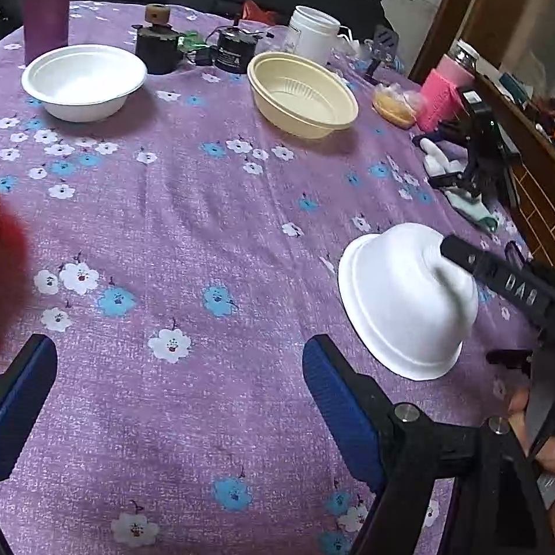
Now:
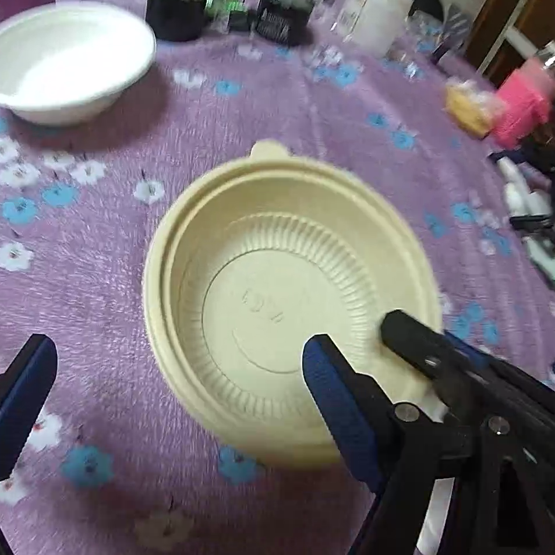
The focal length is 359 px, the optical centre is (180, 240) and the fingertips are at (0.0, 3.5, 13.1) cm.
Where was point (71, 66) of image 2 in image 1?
[87, 85]
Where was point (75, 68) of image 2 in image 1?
[90, 87]
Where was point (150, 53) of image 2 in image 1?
[144, 74]
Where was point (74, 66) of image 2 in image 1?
[89, 85]
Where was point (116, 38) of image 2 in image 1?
[118, 65]
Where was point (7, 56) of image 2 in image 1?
[45, 73]
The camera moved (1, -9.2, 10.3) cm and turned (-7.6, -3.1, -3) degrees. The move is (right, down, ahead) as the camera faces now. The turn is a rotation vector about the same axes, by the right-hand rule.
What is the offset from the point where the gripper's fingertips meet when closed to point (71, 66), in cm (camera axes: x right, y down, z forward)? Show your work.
Same point in image 1: (87, 85)
Lens distortion: large, but it has little effect on this depth
Without the rotation = (87, 85) rotated by (7.6, 3.1, 3) degrees = (112, 23)
Parallax in y = 23 − 66 = -43 px
Pixels from centre = 23 − 240 = -217 px
Depth = (focal length × move down − pixels from centre × move ahead) / parallax = (359 × (-9.2) − (-217) × 10.3) / (-43) = (-3302.8 − (-2235.1)) / (-43) = -1067.7 / (-43) = 24.8 cm
Right of the camera ≈ -8.5 cm
Down from the camera ≈ -13.7 cm
Offset = (right, down, depth) − fingertips = (-8.5, -13.7, 24.8) − (0.0, 3.5, 13.1) = (-8.5, -17.2, 11.7) cm
Between the fingers? no
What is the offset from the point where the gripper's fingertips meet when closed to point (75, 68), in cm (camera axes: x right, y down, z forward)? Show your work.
Same point in image 1: (90, 87)
Lens distortion: large, but it has little effect on this depth
Without the rotation = (90, 87) rotated by (7.6, 3.1, 3) degrees = (115, 25)
Parallax in y = 25 − 68 = -43 px
Pixels from centre = 25 − 240 = -215 px
Depth = (focal length × move down − pixels from centre × move ahead) / parallax = (359 × (-9.2) − (-215) × 10.3) / (-43) = (-3302.8 − (-2214.5)) / (-43) = -1088.3 / (-43) = 25.3 cm
Right of the camera ≈ -8.4 cm
Down from the camera ≈ -13.7 cm
Offset = (right, down, depth) − fingertips = (-8.4, -13.7, 25.3) − (0.0, 3.5, 13.1) = (-8.4, -17.2, 12.2) cm
Between the fingers? no
